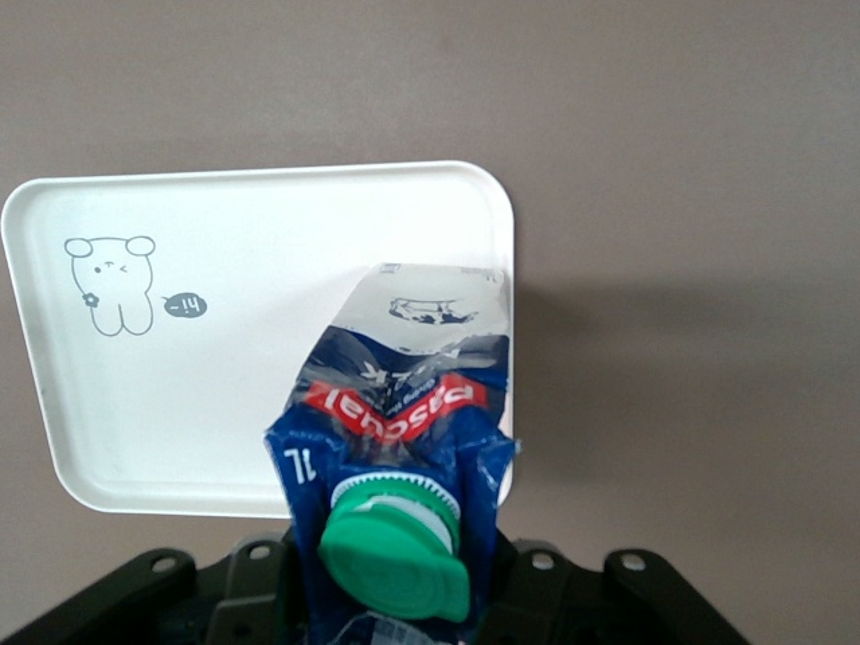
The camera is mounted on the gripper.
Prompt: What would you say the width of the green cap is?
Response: about 2.9 centimeters

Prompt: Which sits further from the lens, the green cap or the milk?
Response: the milk

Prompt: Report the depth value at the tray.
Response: about 33.7 centimeters

